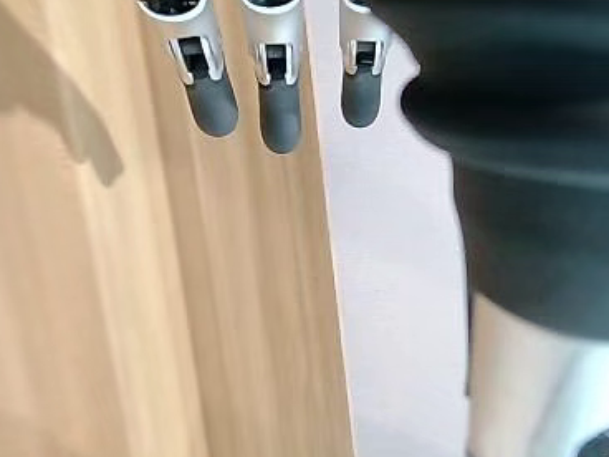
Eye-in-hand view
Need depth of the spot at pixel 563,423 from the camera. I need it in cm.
6.9 centimetres
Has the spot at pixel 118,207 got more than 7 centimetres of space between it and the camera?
Yes
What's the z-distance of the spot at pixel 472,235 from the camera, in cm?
6.1 centimetres
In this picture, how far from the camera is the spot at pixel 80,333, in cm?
11.6 centimetres
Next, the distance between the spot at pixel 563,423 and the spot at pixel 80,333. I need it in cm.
9.9 centimetres
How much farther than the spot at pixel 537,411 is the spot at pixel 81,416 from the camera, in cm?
4.1 centimetres
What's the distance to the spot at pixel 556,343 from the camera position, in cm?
6.2 centimetres
